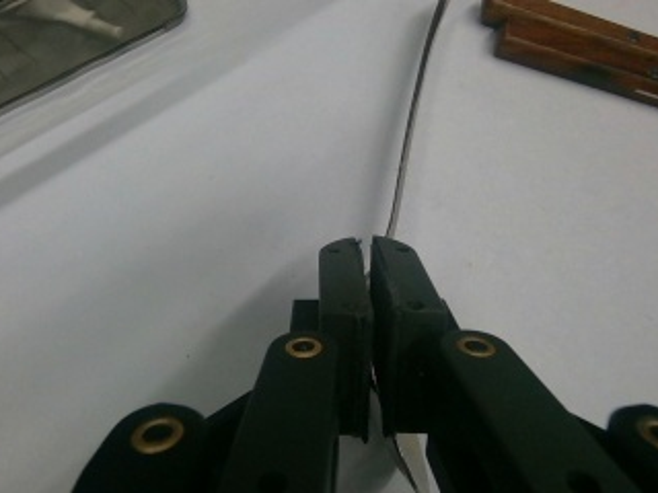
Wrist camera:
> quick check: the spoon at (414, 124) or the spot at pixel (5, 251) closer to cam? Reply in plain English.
Of the spoon at (414, 124) and the spot at pixel (5, 251), the camera is closer to the spot at pixel (5, 251).
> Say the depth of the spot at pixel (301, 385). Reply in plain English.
As far as I can tell, the spot at pixel (301, 385) is 6.2 cm from the camera.
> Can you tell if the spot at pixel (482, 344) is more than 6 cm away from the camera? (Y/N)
Y
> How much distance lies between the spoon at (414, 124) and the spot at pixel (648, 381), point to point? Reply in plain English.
In the real scene, the spoon at (414, 124) and the spot at pixel (648, 381) are separated by 10.7 cm, point to point.
